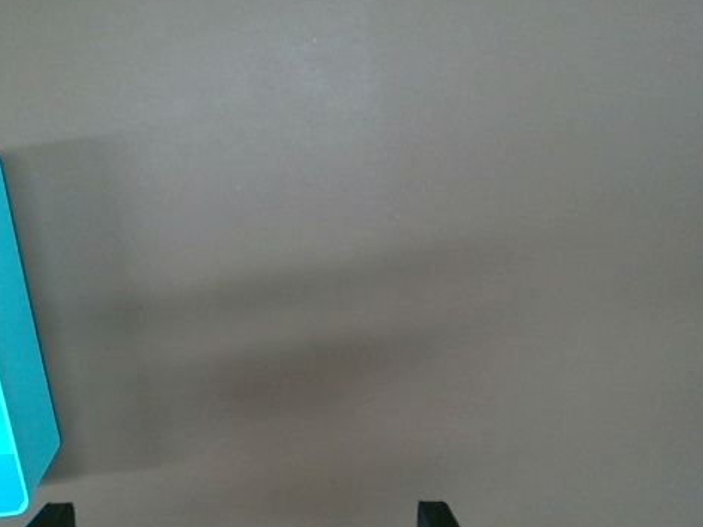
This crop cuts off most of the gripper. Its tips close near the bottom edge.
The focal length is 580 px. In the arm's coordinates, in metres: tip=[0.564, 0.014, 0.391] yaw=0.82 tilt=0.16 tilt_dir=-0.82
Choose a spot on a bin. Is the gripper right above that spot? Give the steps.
Bin: pixel (14, 304)
Spot straight below the gripper: (277, 257)
Offset right in the picture ≈ -0.237 m
Offset up in the picture ≈ -0.031 m
Picture right, in the arm's axes = (cos(yaw), sin(yaw)) = (cos(0.82), sin(0.82)) = (0.682, 0.731)
Picture up, in the arm's axes = (-sin(yaw), cos(yaw)) = (-0.731, 0.682)
Move = offset right × picture right + offset up × picture up = -0.237 × (0.682, 0.731) + (-0.031) × (-0.731, 0.682) = (-0.139, -0.194) m
New position = tip + move = (0.564, 0.014) + (-0.139, -0.194) = (0.425, -0.180) m
Distance to move = √((-0.139)² + (-0.194)²) = 0.239 m
Lined up (within 0.02 m)? 0.239 ≥ 0.02, so no
